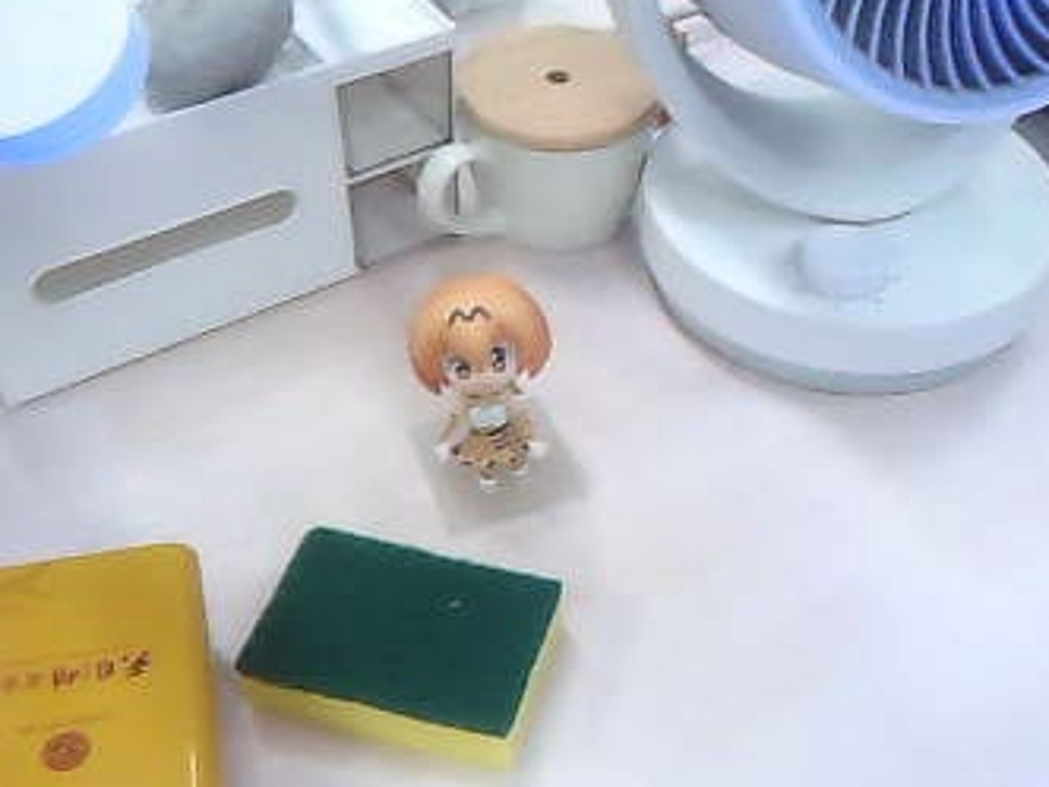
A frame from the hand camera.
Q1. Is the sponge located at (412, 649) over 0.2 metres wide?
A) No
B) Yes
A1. A

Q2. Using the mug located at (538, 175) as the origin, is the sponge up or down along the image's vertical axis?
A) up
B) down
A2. B

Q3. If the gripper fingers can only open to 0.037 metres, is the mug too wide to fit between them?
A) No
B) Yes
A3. B

